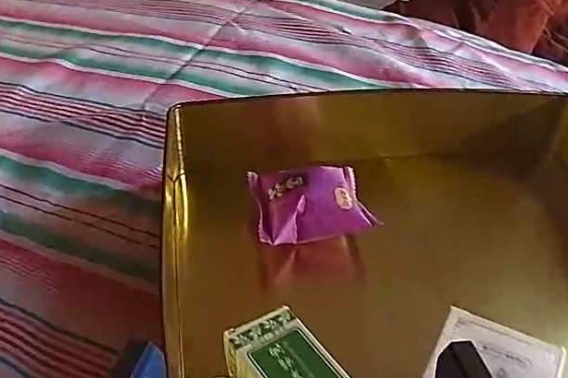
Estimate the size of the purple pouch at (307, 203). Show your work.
Physical size ≈ 5.4 cm
Endpoints: (258, 209), (357, 198)
Size in pixels = √((357 − 258)² + (209 − 198)²) = 100 px
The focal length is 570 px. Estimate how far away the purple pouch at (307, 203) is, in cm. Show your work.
Distance from the camera = focal length × physical size ÷ size in pixels = 570 × 5.4 ÷ 100 = 30.8 cm
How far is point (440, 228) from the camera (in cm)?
32.9
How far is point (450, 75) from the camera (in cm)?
46.2
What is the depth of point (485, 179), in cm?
36.5
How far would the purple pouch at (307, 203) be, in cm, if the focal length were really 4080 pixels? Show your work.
Distance from the camera = focal length × physical size ÷ size in pixels = 4080 × 5.4 ÷ 100 = 220.3 cm
